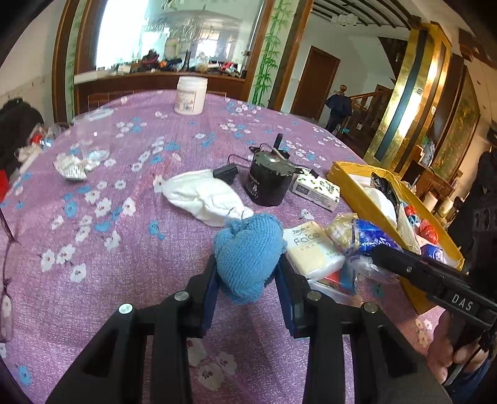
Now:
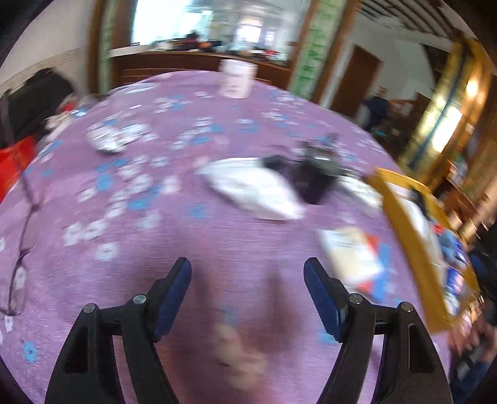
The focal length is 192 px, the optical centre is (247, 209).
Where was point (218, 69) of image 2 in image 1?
[176, 87]
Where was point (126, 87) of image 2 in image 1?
[87, 114]
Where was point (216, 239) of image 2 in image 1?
[175, 251]
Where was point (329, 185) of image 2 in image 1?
[285, 186]
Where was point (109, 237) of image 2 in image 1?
[78, 260]
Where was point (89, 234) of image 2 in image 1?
[61, 259]
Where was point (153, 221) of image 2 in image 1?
[116, 241]
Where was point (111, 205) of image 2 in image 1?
[78, 230]
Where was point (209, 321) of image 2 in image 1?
hidden
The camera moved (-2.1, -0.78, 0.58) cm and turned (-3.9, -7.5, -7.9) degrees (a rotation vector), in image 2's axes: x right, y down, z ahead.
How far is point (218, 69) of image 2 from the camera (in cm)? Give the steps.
Same point in image 1: (176, 87)
Lens distortion: too large to triangulate
Estimated depth: about 91.9 cm
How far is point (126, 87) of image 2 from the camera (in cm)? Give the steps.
Same point in image 1: (87, 114)
Lens distortion: too large to triangulate
Estimated depth: about 37.4 cm
